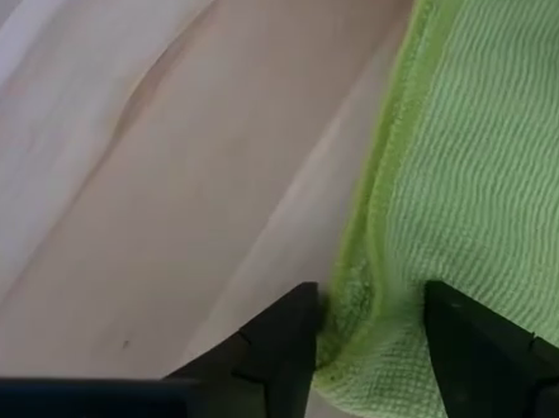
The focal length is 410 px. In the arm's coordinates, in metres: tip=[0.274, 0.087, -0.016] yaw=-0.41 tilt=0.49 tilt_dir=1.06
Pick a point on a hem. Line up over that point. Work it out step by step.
Hem: at (370, 332)
Going straight down, the gripper lands at: (371, 299)
Error right in the image ~ -0.001 m
Error up in the image ~ -0.007 m
Image right, in the arm's axes = (cos(yaw), sin(yaw)) = (cos(-0.41), sin(-0.41)) = (0.917, -0.399)
Image up, in the arm's axes = (-sin(yaw), cos(yaw)) = (0.399, 0.917)
Move = error right * image right + error up * image up = -0.001 * (0.917, -0.399) + (-0.007) * (0.399, 0.917) = (-0.004, -0.006) m
Target = tip + move = (0.274, 0.087) + (-0.004, -0.006) = (0.270, 0.081) m
Length of the move = sqrt((-0.004)**2 + (-0.006)**2) = 0.007 m
Lined up to begin with (within 0.02 m)? 0.007 < 0.02, so yes
